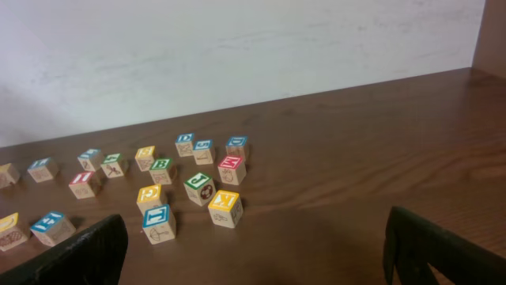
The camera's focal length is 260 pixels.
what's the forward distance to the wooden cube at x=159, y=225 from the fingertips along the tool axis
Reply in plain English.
Around 154 mm to go.
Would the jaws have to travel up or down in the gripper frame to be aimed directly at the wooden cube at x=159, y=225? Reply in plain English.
For pointing at the wooden cube at x=159, y=225, the required vertical shift in the gripper's frame is down.
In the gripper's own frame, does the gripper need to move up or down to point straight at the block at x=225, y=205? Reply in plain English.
In the gripper frame, pointing straight at the block at x=225, y=205 requires the gripper to move down.
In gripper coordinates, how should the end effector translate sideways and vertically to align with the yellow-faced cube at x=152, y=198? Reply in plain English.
Move 129 mm to the left and 134 mm down.
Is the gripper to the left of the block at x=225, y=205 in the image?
no
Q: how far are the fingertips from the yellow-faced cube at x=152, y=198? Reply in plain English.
About 273 mm straight-line.
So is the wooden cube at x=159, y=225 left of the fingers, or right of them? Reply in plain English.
Should be left.
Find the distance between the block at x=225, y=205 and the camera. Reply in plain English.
301 mm.
